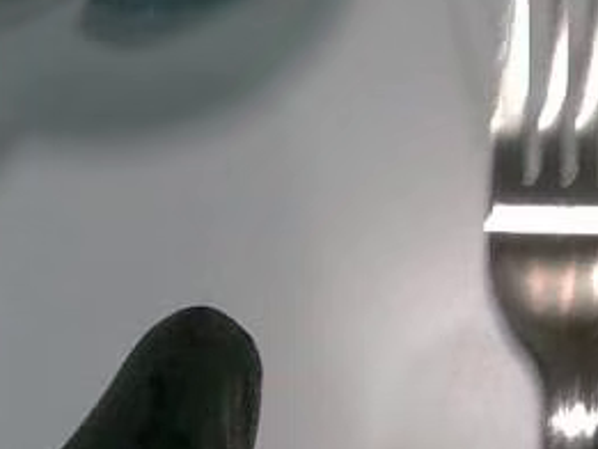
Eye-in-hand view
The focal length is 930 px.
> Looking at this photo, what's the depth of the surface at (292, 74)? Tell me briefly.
Roughly 6.4 inches.
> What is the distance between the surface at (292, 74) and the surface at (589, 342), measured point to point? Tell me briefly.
~2.8 inches
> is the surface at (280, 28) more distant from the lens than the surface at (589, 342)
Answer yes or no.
yes
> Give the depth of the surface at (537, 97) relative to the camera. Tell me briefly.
About 5.7 inches.
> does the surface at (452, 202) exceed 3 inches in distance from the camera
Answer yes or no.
yes
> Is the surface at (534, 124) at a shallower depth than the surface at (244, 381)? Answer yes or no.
no
